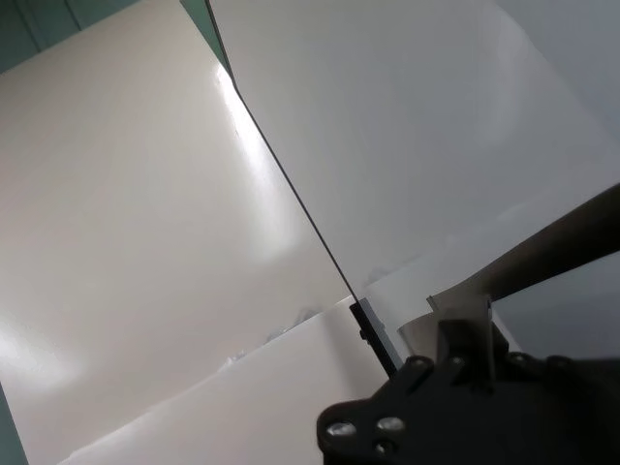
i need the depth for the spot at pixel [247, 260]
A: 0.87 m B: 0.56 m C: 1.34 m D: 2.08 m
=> C
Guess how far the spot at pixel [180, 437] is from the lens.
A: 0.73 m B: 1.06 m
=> B
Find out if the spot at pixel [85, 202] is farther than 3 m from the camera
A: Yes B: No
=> B
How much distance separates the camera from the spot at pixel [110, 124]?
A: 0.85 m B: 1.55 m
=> B
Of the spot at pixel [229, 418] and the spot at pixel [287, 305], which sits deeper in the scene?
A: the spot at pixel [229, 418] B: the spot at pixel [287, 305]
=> B
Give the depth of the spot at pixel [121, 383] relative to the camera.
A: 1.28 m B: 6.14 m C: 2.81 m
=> A
